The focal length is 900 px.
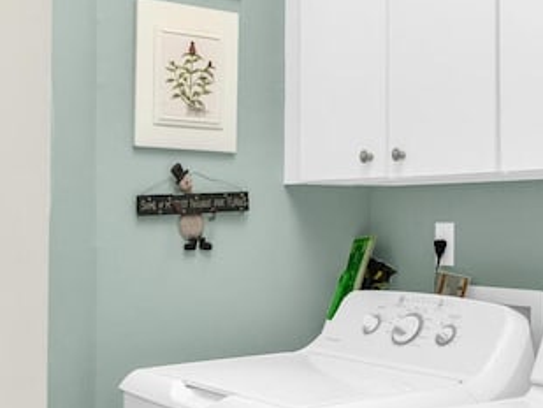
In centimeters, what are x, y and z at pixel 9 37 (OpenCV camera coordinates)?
(-19, -12, 70)

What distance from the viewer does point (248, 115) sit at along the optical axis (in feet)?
8.24

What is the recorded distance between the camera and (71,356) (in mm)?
2262

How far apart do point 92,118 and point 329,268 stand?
817 mm

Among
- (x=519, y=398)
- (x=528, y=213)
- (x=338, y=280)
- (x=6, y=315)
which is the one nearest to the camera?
(x=6, y=315)

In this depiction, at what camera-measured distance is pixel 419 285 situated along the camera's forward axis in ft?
8.30

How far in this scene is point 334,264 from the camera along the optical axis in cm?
267

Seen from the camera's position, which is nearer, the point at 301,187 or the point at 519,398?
the point at 519,398

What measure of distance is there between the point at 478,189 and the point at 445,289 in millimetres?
284

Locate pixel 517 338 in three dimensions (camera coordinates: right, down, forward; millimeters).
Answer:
(550, 301, 1957)

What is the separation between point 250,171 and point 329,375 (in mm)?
679

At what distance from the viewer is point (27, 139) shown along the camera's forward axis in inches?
28.1

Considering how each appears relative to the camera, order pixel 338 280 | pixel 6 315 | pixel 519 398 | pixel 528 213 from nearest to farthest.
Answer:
pixel 6 315
pixel 519 398
pixel 528 213
pixel 338 280

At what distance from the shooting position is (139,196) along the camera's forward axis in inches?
92.5

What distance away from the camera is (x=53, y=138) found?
7.16ft

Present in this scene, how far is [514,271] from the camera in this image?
224cm

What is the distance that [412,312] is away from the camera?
2.19 metres

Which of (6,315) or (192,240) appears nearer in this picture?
(6,315)

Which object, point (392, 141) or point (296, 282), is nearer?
point (392, 141)

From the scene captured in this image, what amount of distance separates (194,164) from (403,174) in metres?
0.61

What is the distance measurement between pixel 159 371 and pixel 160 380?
86mm

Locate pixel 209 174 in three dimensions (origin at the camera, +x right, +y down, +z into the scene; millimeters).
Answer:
(-163, -78, 2459)

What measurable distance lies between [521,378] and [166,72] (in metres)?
1.18
